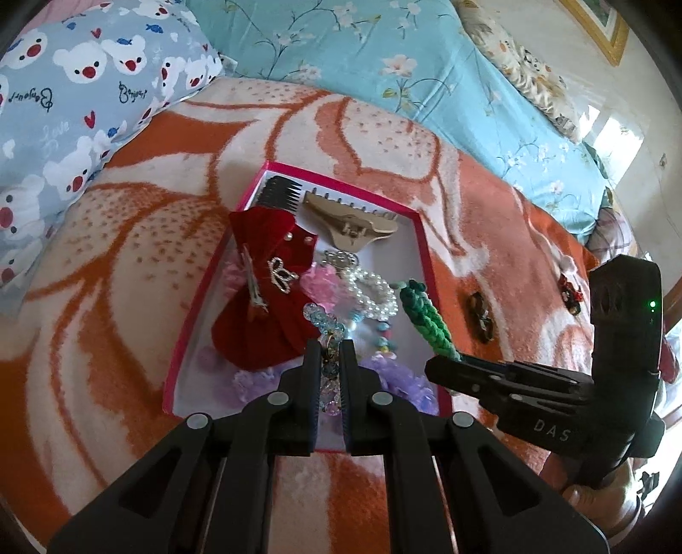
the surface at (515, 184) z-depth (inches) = 21
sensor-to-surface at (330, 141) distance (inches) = 15
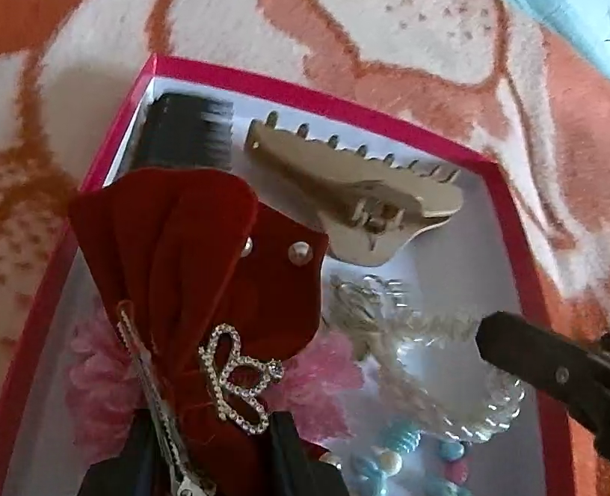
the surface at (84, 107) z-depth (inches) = 8
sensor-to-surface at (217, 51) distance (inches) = 11
